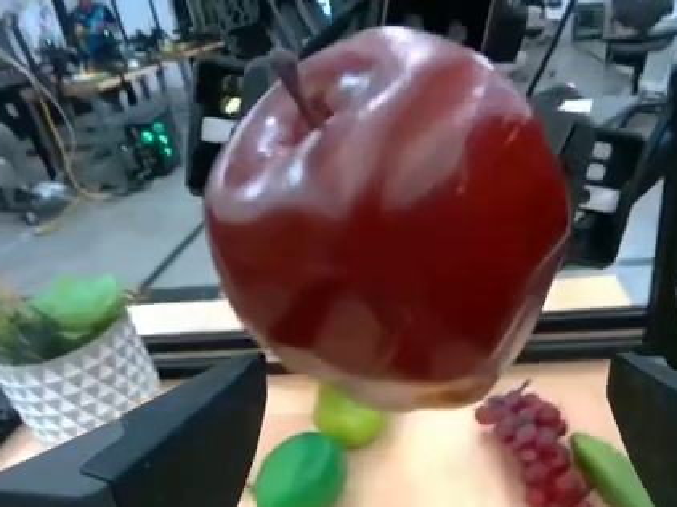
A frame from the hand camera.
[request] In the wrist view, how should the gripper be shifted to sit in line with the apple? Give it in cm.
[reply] It needs 1.1 centimetres left and 3.9 centimetres up.
